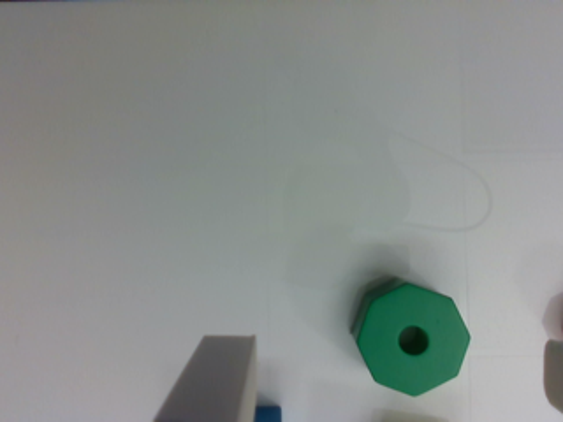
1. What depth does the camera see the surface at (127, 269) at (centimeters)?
Roughly 34cm.
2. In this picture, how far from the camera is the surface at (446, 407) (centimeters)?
It's about 33cm away.
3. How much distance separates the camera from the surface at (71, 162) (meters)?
The depth is 0.34m.
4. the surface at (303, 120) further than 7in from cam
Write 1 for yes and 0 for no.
1
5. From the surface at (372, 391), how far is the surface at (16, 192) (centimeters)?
roughly 25cm
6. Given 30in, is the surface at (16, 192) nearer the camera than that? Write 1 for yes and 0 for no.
1
